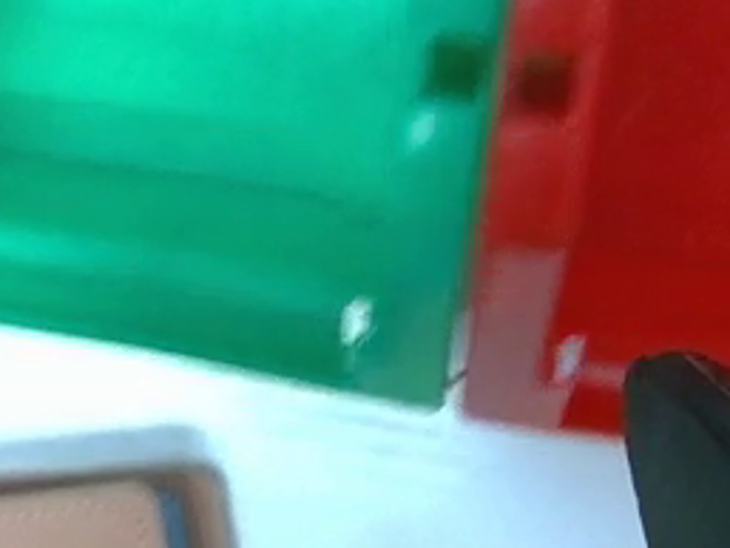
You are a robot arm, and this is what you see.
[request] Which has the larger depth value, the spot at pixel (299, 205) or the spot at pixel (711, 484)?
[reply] The spot at pixel (299, 205).
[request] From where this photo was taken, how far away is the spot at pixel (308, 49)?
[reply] Approximately 21.1 cm.
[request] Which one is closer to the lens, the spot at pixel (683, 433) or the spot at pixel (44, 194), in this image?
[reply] The spot at pixel (683, 433).
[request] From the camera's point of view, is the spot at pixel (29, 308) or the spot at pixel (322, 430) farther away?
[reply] The spot at pixel (322, 430).
